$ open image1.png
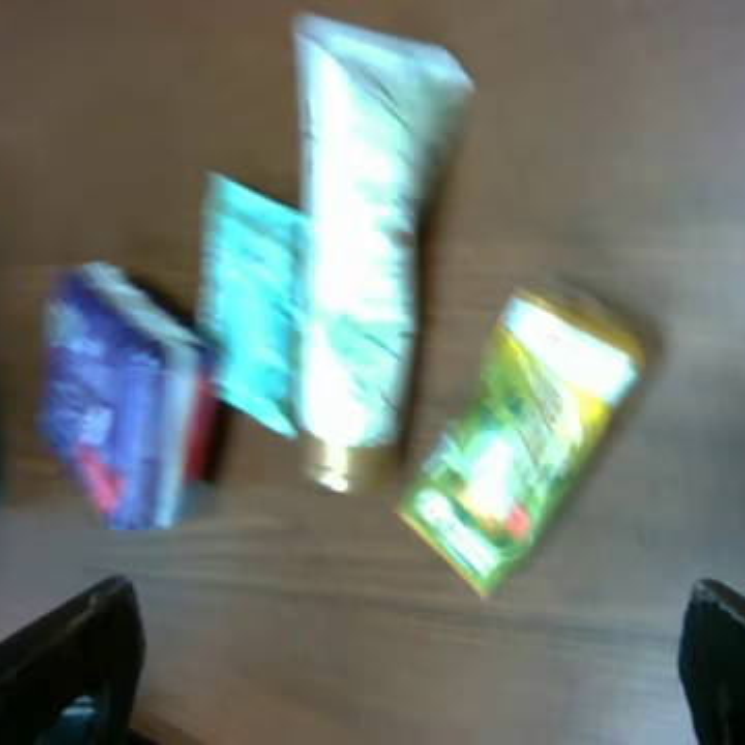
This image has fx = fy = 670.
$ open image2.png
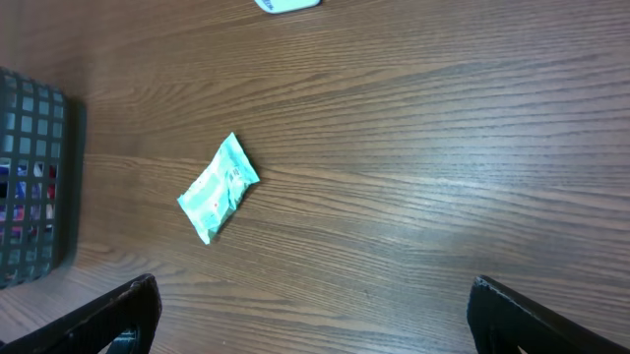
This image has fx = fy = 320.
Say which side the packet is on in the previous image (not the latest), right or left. Right.
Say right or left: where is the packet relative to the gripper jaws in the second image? Left.
